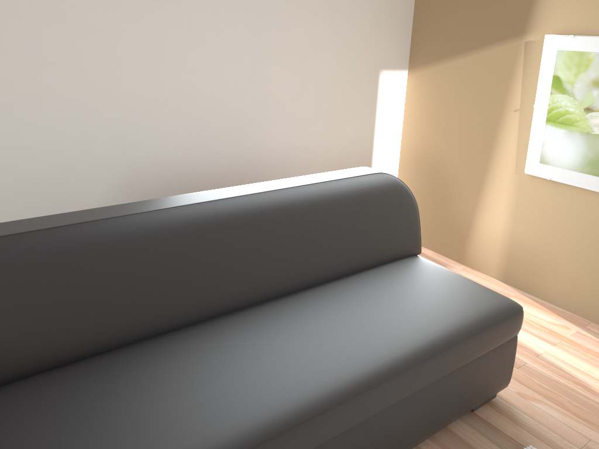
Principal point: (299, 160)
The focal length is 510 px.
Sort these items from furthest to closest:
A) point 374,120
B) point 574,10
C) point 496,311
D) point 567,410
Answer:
1. point 374,120
2. point 574,10
3. point 567,410
4. point 496,311

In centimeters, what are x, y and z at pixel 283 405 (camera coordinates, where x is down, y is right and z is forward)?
(69, -4, 146)

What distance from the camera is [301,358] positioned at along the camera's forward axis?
1667mm

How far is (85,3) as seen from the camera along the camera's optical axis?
2.37 m

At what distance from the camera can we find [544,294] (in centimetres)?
312

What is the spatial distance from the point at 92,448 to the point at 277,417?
0.48 metres

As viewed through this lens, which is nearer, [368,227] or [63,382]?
[63,382]

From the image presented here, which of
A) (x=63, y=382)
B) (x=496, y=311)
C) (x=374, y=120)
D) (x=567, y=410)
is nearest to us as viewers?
(x=63, y=382)

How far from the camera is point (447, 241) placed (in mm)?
3659

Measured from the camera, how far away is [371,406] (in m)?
1.60

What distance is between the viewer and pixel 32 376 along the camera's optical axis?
1.52 m

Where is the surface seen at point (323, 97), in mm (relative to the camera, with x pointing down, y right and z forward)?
(-414, 154, 3350)

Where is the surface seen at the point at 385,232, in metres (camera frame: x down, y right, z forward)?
(0.34, 0.41, 2.43)

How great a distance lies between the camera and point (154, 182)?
277 cm

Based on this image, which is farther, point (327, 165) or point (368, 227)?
point (327, 165)

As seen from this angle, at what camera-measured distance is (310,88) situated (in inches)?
129

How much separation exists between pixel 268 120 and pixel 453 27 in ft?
4.61

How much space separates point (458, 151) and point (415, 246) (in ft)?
3.96

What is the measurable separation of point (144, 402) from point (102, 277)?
0.44 metres

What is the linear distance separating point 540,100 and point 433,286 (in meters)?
1.44

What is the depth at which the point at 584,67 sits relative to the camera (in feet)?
9.06

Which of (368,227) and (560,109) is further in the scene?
(560,109)

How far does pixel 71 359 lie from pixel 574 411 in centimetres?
201
